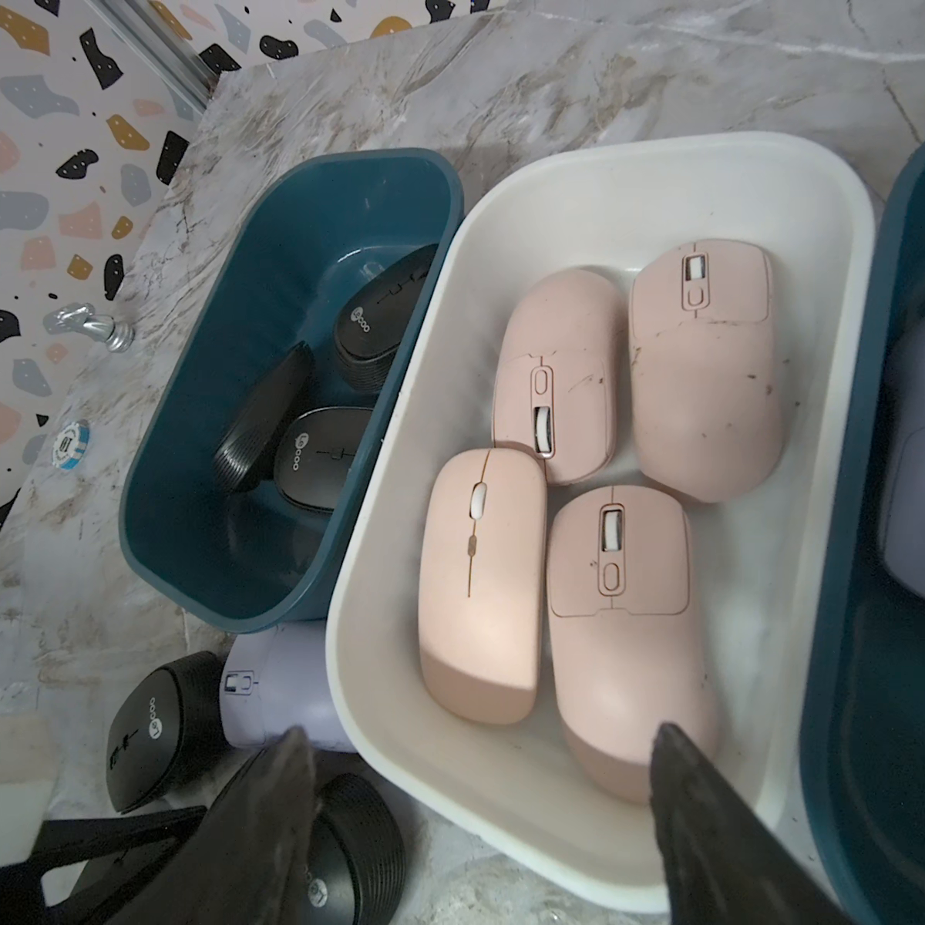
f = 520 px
> After mirroring the image top-to-bottom, which would appear higher, the pink mouse located at x=620, y=566 or the black mouse located at x=373, y=319?
the pink mouse
> If the pink mouse located at x=620, y=566 is to end up where the black mouse located at x=373, y=319 is now, must it go right or left in the camera view?
left
> Which of the gripper's sides, left or right, faces the pink mouse located at x=620, y=566 from the wrist camera's view?
right
> Reading the photo row by row from the bottom, which of the pink mouse located at x=620, y=566 or the black mouse located at x=373, y=319 would you reach first?
the pink mouse
> If only the black mouse located at x=373, y=319 can be moved, which way, right or left, should it go in the camera image to line up with the gripper?
right
